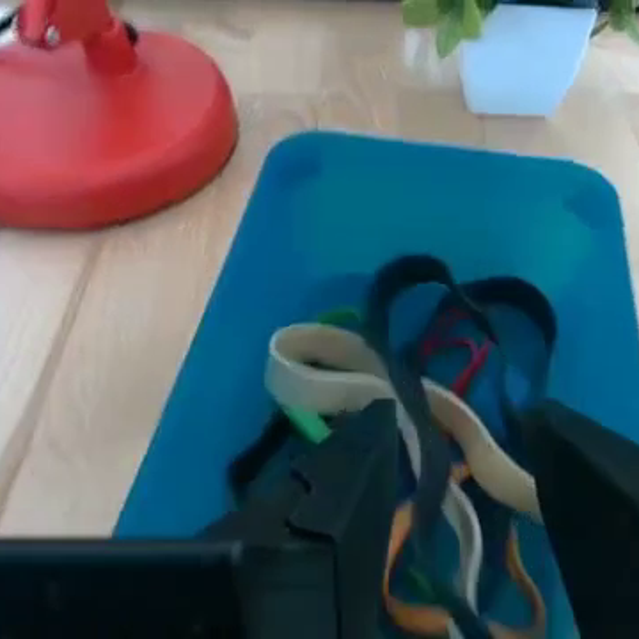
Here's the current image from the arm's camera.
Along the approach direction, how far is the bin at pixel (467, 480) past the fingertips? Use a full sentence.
Measured along the approach axis, the fingertips are short of the bin at pixel (467, 480) by 5.8 cm.
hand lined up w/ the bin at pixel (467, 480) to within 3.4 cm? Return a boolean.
false
